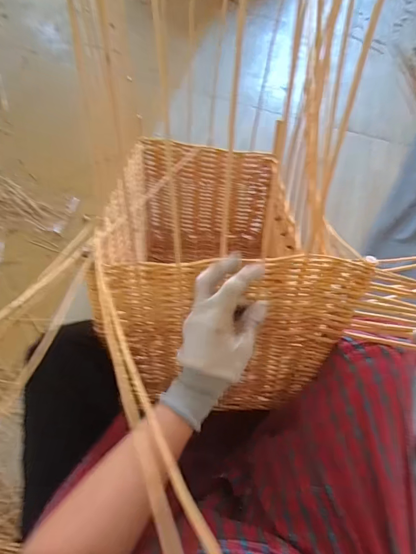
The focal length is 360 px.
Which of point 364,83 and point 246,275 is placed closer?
point 246,275

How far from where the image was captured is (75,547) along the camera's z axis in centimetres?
30.0

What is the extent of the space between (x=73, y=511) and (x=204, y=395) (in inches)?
6.29

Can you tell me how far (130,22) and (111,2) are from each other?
0.105m

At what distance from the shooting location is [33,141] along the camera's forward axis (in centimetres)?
119.9

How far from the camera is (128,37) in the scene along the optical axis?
62.79 inches

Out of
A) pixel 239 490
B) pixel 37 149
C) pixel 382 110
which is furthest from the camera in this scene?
pixel 382 110

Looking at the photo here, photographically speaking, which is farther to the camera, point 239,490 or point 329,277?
point 239,490

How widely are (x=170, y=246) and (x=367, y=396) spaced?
715 mm

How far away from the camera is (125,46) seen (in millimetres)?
1702

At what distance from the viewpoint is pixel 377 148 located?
4.148 feet

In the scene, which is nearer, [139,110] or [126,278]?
[126,278]

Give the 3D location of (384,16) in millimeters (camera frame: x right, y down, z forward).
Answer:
(779, -1147, 1591)

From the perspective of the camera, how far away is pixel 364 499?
0.426m

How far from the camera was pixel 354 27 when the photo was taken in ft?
5.109

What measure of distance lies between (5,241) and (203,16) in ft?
4.099

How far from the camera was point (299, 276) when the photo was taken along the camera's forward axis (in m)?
0.475

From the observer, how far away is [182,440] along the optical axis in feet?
1.270

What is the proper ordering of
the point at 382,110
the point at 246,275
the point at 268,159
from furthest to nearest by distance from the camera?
the point at 382,110 → the point at 268,159 → the point at 246,275

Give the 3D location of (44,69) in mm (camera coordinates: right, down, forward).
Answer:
(-571, -725, 1255)

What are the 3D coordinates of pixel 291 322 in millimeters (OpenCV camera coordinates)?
(124, 67, 534)

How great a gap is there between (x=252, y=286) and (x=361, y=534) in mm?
316

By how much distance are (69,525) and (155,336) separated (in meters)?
0.259
